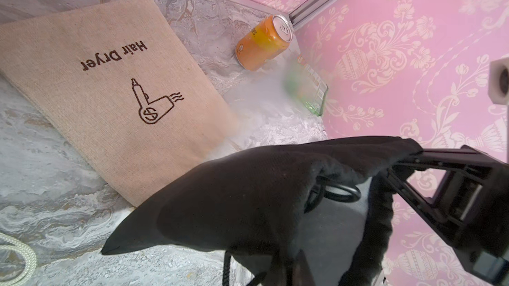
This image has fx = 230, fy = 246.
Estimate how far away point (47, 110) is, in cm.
25.2
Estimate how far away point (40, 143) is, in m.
0.24
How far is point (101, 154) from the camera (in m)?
0.28
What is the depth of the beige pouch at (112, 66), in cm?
31.9
